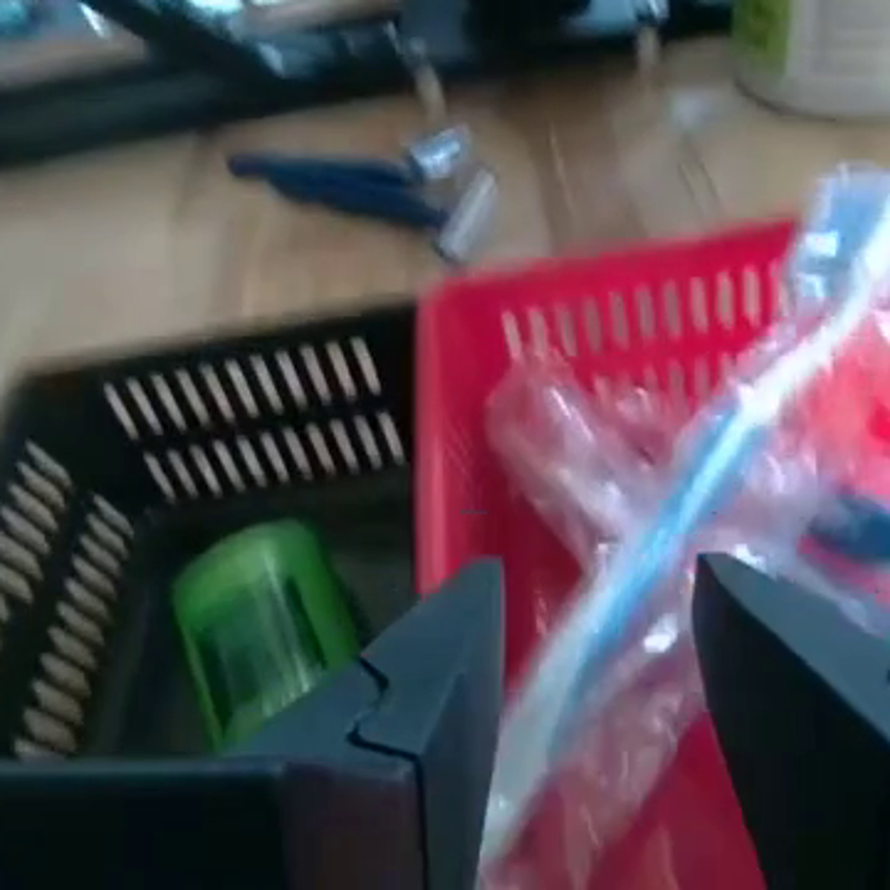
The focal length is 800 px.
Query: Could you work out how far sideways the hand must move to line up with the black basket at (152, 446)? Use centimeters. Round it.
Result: Probably 12 cm left.
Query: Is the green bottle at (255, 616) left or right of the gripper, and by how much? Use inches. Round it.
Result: 3 in left, approximately.
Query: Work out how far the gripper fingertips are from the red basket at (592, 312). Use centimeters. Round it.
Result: 11 cm from the fingertips.
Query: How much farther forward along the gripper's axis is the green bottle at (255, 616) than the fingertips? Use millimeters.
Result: Something like 60 mm.
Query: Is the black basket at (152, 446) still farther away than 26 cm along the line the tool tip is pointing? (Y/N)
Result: N.
